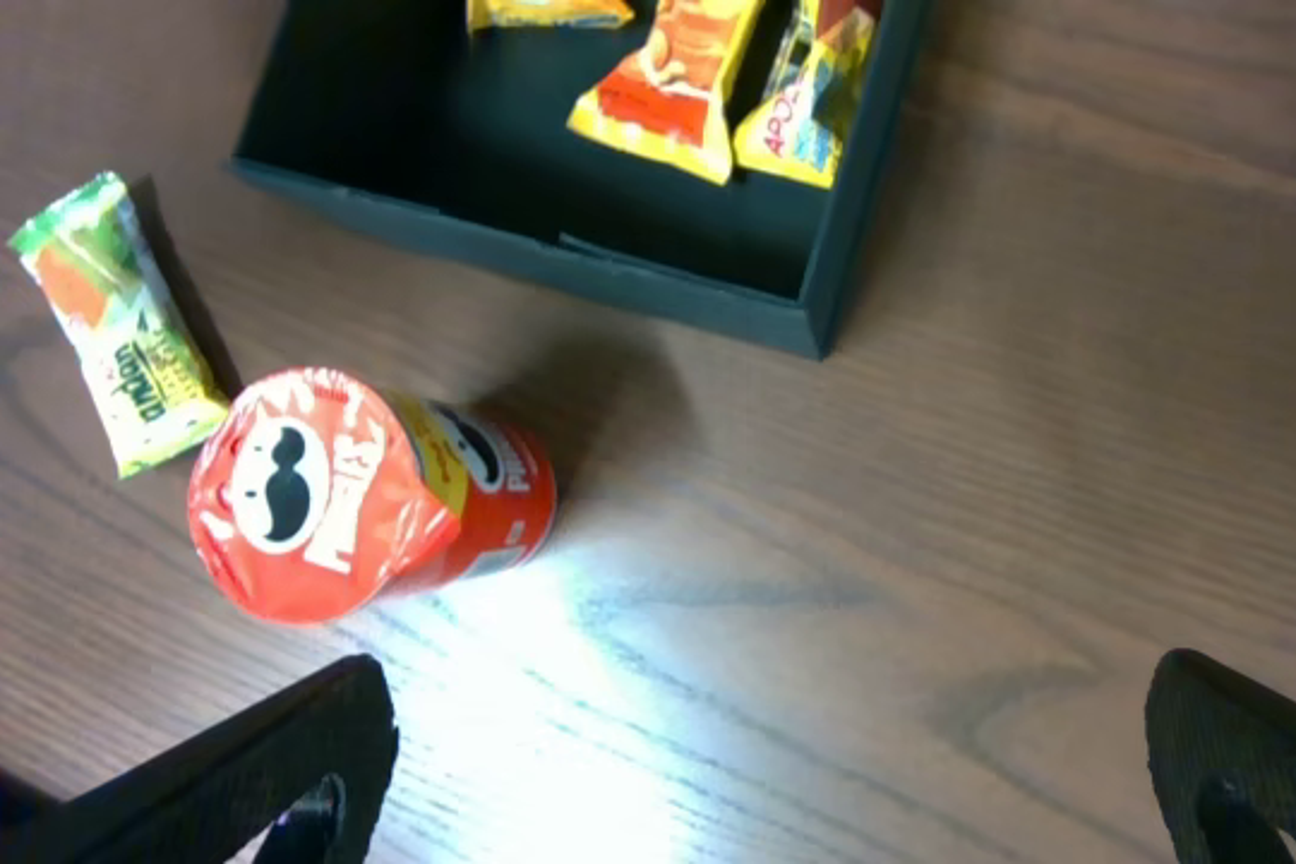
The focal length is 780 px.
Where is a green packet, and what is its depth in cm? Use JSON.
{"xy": [159, 404], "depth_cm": 31.4}
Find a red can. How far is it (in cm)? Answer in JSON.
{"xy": [368, 495], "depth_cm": 21.3}
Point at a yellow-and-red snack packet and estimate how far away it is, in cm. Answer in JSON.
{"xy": [790, 142], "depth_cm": 27.7}
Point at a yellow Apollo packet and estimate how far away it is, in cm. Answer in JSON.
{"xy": [651, 111], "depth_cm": 28.8}
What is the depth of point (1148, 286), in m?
0.28
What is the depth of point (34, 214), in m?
0.35
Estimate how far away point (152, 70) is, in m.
0.35
